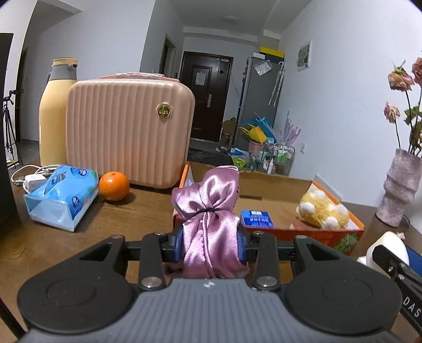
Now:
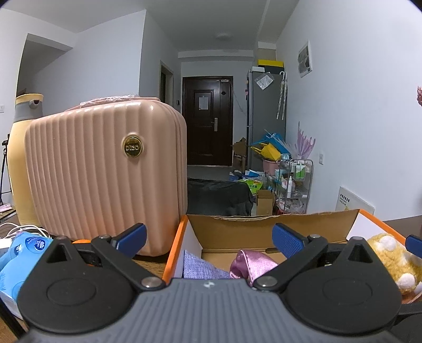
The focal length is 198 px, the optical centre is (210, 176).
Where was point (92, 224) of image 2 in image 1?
[120, 162]
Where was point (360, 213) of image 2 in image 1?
[313, 184]
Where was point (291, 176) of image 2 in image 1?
[272, 159]
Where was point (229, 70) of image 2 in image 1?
[230, 51]
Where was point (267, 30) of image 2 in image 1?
[274, 20]
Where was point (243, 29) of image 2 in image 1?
[252, 15]
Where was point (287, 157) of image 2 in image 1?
[271, 141]
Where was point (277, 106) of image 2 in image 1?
[271, 93]
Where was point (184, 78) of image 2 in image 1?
[185, 52]
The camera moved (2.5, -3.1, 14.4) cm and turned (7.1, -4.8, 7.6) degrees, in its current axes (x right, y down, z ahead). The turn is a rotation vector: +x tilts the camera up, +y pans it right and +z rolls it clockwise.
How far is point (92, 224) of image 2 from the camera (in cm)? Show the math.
Match in image 1: (120, 162)
Lens distortion: too large to triangulate
Depth: about 25.9 cm
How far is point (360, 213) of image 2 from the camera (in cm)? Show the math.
Match in image 1: (313, 184)
Lens distortion: too large to triangulate
Depth: about 28.1 cm
